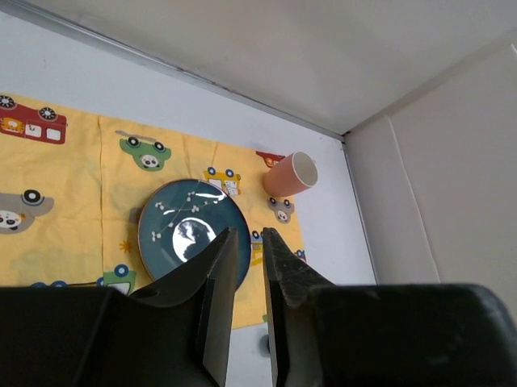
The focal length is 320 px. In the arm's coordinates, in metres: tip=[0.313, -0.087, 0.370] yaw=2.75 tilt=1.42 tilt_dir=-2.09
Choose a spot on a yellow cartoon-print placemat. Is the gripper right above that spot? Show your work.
Yellow cartoon-print placemat: pixel (81, 172)
Where the gripper would land: (71, 313)
Gap right in the picture ≈ -0.036 m (measured in the arm's xy plane; from this camera angle, the point appears right of the landing spot)
Gap up in the picture ≈ 0.191 m
Picture right, in the arm's axes = (cos(yaw), sin(yaw)) = (cos(2.75), sin(2.75)) = (-0.924, 0.382)
Picture up, in the arm's axes = (-sin(yaw), cos(yaw)) = (-0.382, -0.924)
Move = gap right × picture right + gap up × picture up = -0.036 × (-0.924, 0.382) + 0.191 × (-0.382, -0.924) = (-0.040, -0.190) m
New position = tip + move = (0.313, -0.087) + (-0.040, -0.190) = (0.273, -0.277) m
Length of the move = √((-0.040)² + (-0.190)²) = 0.194 m
Lined up (within 0.02 m)? 0.194 ≥ 0.02, so no
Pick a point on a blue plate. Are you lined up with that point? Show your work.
Blue plate: pixel (187, 213)
Where the gripper would land: (71, 313)
Gap right in the picture ≈ 0.136 m
Gap up in the picture ≈ 0.176 m
Picture right, in the arm's axes = (cos(yaw), sin(yaw)) = (cos(2.75), sin(2.75)) = (-0.924, 0.382)
Picture up, in the arm's axes = (-sin(yaw), cos(yaw)) = (-0.382, -0.924)
Move = gap right × picture right + gap up × picture up = 0.136 × (-0.924, 0.382) + 0.176 × (-0.382, -0.924) = (-0.193, -0.111) m
New position = tip + move = (0.313, -0.087) + (-0.193, -0.111) = (0.120, -0.198) m
Length of the move = √((-0.193)² + (-0.111)²) = 0.223 m
Lined up (within 0.02 m)? 0.223 ≥ 0.02, so no
